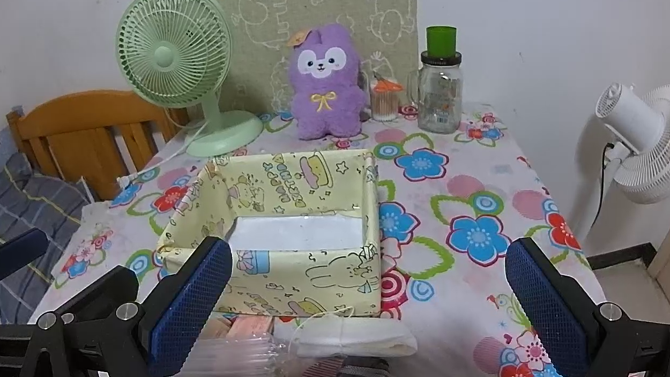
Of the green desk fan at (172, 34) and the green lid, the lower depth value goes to the green desk fan.
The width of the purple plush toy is 12.3 cm.
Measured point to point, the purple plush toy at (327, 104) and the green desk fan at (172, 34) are 29.5 cm apart.
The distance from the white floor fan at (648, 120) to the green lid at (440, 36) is 49.0 cm.
